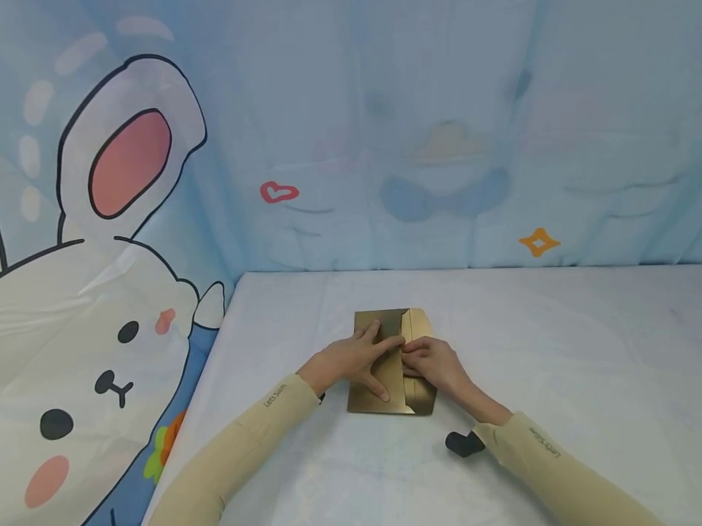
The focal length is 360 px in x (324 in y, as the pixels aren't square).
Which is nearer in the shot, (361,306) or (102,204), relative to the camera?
(102,204)

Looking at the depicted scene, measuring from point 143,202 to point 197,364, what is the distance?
0.366 meters

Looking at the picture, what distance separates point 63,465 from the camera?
39.7cm

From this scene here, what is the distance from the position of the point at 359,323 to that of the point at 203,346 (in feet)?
1.065

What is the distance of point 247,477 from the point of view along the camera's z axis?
423 mm

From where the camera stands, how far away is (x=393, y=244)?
76.5 centimetres

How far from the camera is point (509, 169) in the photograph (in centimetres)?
58.5

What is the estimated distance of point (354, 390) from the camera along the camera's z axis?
638 mm

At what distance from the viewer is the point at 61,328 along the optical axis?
40.6 cm

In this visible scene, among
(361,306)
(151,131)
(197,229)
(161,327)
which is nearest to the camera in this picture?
(151,131)

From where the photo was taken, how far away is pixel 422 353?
640 mm

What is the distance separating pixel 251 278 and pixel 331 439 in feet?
1.474

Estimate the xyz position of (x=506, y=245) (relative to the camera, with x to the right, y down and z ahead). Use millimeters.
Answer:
(303, -37, 751)

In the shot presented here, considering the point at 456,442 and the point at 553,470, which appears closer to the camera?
the point at 553,470

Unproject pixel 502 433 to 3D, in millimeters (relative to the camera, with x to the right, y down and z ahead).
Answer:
(186, 235, 472)

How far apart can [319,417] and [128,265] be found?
0.410 metres

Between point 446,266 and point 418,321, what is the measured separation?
0.602 ft

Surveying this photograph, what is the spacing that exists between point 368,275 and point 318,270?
0.388ft

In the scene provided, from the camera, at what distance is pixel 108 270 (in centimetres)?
46.3

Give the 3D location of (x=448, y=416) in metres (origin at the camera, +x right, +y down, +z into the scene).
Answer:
(0.153, 0.272, 0.598)

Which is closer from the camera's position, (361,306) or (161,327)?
(161,327)

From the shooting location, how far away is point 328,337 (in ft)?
2.337

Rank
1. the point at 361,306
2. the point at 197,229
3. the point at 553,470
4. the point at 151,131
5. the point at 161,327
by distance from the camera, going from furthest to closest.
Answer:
1. the point at 361,306
2. the point at 197,229
3. the point at 161,327
4. the point at 151,131
5. the point at 553,470
